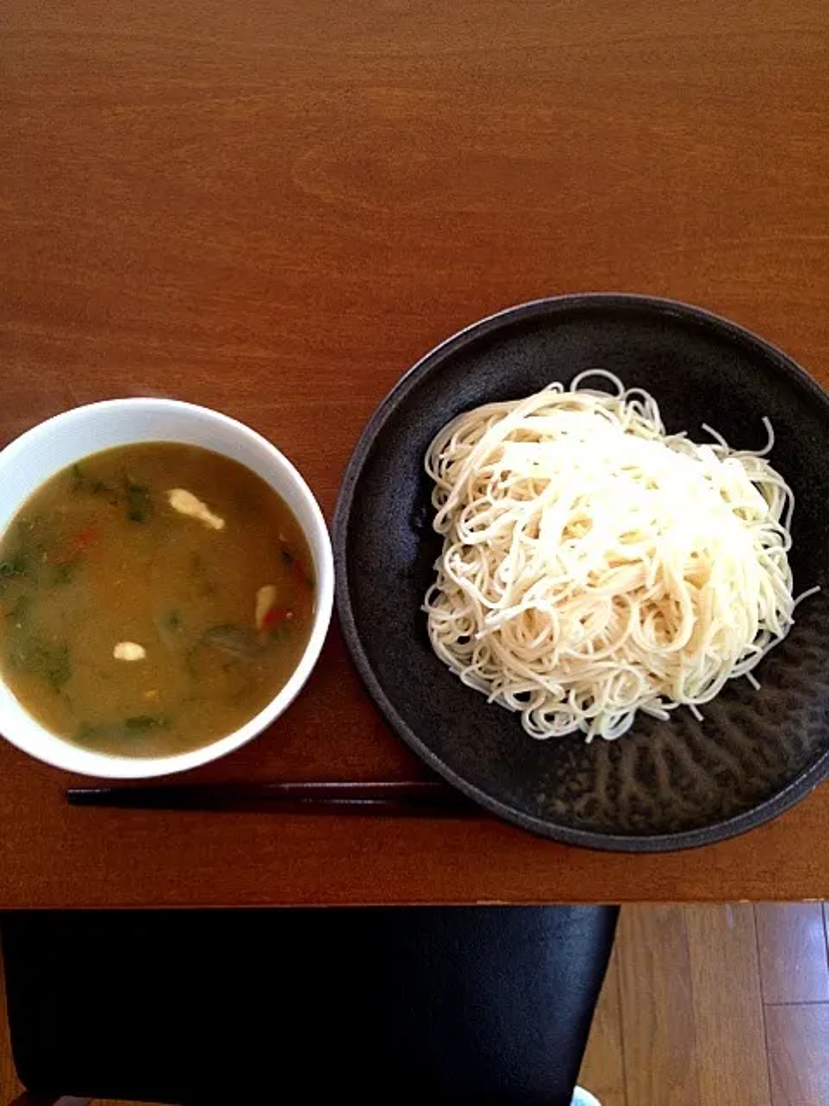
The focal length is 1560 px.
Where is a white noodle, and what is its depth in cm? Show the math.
Position in the image: (603, 557)
Opposite edges: (437, 512), (793, 609)
Size in pixels = √((793 − 437)² + (609 − 512)²) = 369 px
Physical size ≈ 17.2 cm
Depth = focal length × physical size ÷ size in pixels = 1560 × 17.2 ÷ 369 = 72.7 cm
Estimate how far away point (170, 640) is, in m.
0.663
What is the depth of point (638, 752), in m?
0.708
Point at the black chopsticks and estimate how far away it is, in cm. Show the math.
Position in the image: (284, 797)
Opposite edges: (66, 794), (477, 811)
Size in pixels = √((477 − 66)² + (811 − 794)²) = 411 px
Physical size ≈ 18.7 cm
Depth = focal length × physical size ÷ size in pixels = 1560 × 18.7 ÷ 411 = 71.0 cm
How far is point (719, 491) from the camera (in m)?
0.734
